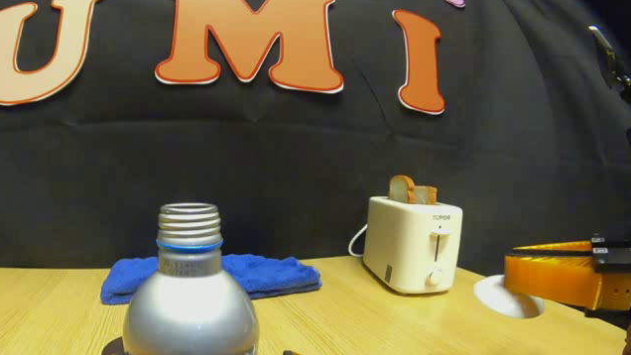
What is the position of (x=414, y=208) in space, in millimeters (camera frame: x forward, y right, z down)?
(513, 168, 51)

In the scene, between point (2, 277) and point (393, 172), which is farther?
point (393, 172)

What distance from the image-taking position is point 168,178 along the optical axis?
0.514m

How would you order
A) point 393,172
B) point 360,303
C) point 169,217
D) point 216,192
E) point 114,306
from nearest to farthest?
point 169,217 < point 114,306 < point 360,303 < point 216,192 < point 393,172

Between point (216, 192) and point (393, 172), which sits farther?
point (393, 172)

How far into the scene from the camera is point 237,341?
3.92 inches

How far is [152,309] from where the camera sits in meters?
0.094

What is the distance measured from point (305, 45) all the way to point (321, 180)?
0.312 metres

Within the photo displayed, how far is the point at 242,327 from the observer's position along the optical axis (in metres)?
0.104

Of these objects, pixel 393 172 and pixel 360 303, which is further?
pixel 393 172

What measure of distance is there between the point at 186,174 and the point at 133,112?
16.0 centimetres

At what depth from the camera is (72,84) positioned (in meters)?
0.431

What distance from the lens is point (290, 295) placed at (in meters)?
0.450

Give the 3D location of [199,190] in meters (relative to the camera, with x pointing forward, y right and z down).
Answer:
(0.541, -0.206, 0.025)

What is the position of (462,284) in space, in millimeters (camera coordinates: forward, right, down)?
(570, 322, 216)

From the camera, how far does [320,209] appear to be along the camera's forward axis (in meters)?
0.655

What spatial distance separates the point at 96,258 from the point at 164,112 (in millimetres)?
339

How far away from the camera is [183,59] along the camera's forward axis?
1.645 ft

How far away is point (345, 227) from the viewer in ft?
2.234

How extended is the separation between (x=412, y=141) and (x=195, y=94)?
461 millimetres

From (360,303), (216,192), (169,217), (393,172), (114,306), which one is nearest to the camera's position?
(169,217)

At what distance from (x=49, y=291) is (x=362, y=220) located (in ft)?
2.070

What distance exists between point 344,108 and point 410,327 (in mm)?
474
